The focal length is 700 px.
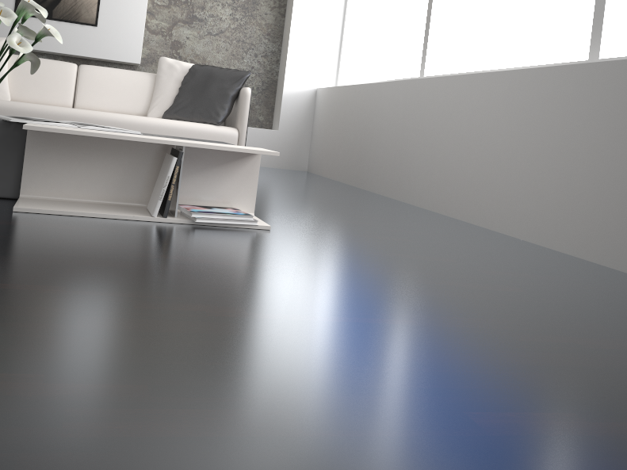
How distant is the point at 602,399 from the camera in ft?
4.31

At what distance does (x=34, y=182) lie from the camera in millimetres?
2772

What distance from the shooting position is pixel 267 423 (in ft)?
3.36

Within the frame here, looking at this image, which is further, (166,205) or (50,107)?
(50,107)

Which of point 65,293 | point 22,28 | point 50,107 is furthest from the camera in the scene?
point 50,107

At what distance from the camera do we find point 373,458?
0.96 meters

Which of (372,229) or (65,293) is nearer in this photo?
(65,293)

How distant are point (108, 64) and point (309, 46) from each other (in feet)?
6.69

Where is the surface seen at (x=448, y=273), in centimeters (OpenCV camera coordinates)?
(45, 12, 237)

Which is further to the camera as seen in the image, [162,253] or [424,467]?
[162,253]

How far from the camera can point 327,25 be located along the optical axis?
701cm

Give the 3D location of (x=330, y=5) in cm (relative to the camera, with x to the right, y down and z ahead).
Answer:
(18, -237, 699)

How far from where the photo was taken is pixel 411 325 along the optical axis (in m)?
1.65

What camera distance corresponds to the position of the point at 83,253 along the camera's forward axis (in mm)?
1967

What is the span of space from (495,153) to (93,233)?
2338 millimetres

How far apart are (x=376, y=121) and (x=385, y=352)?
422cm

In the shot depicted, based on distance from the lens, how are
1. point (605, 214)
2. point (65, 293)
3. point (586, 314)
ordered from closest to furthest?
point (65, 293) < point (586, 314) < point (605, 214)

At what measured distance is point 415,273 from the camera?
7.54 ft

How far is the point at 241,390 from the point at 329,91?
5.80 meters

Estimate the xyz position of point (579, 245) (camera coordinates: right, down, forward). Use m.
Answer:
(1.17, 0.04, 3.15)

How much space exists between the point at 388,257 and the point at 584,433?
1.40m

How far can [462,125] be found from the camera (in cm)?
417

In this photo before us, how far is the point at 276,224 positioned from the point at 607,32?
188 centimetres
